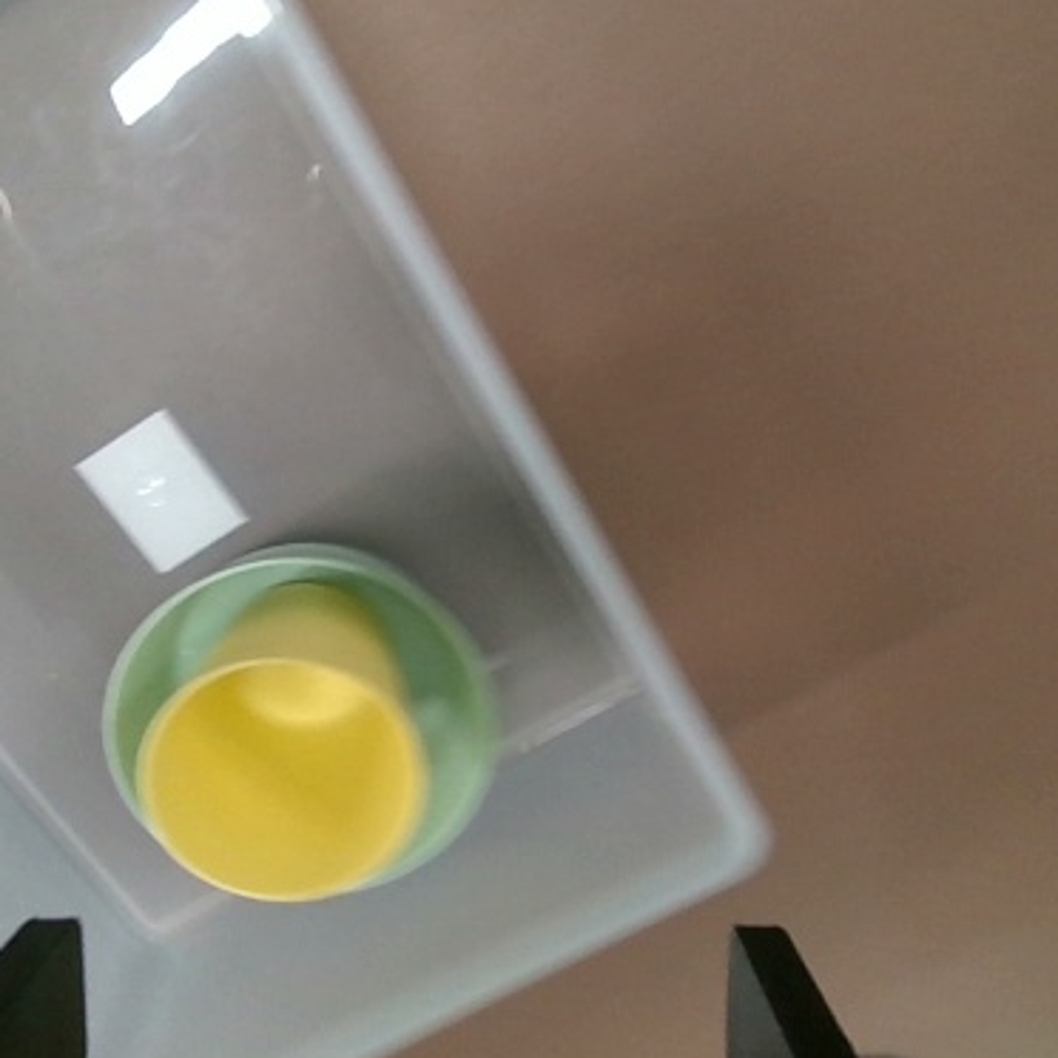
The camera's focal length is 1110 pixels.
Do you know how wide the small white label at pixel (163, 490) is (meters)? 0.034 meters
Distance, the cup at pixel (277, 777) to the small white label at pixel (163, 490) (meters)? 0.101 meters
Please report the distance between the lens and the small white label at pixel (163, 490). In meters, please. 0.359 meters
